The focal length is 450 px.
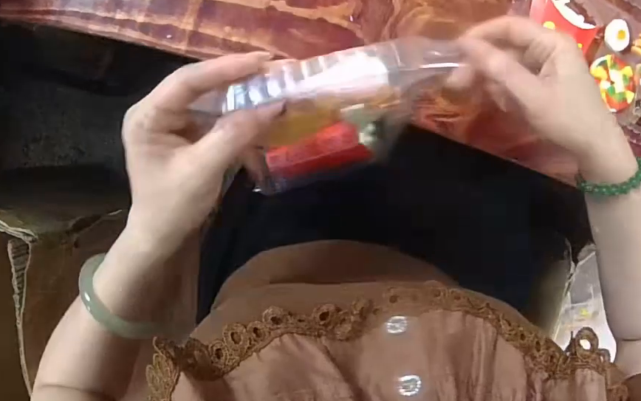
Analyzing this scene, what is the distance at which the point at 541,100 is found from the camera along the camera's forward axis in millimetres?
258

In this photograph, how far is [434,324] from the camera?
0.220 m

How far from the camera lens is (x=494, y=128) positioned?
380 millimetres

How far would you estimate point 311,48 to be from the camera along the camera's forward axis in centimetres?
37.9

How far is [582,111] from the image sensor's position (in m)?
0.251

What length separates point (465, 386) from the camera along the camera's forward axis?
195 millimetres
